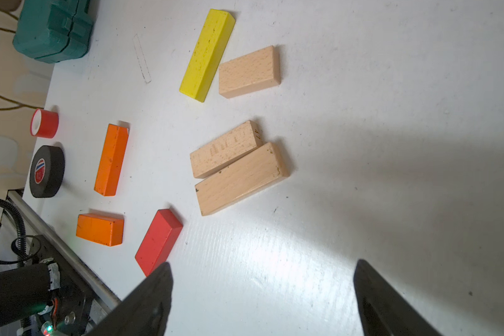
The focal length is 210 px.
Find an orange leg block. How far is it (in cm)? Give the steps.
Location: (101, 230)
Endpoints: (97, 242), (102, 215)
Span in the image = √((102 - 97)² + (242 - 215)²) = 27 px
Real span ≈ 3.4 cm
Distance = focal length · real span / span in the image = 210 · 3.4 / 27 = 26.4 cm
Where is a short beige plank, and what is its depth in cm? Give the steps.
Location: (260, 169)
Endpoints: (231, 164), (247, 196)
Span in the image = √((247 - 231)² + (196 - 164)²) = 36 px
Real span ≈ 3.0 cm
Distance = focal length · real span / span in the image = 210 · 3.0 / 36 = 17.5 cm
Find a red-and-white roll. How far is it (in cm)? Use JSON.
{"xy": [44, 118], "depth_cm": 39.8}
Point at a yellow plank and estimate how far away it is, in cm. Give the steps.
Location: (216, 31)
Endpoints: (194, 49), (220, 59)
Span in the image = √((220 - 194)² + (59 - 49)²) = 28 px
Real span ≈ 3.1 cm
Distance = focal length · real span / span in the image = 210 · 3.1 / 28 = 23.2 cm
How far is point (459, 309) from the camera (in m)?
0.121
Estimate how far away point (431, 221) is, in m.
0.131
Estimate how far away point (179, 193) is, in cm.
23.3
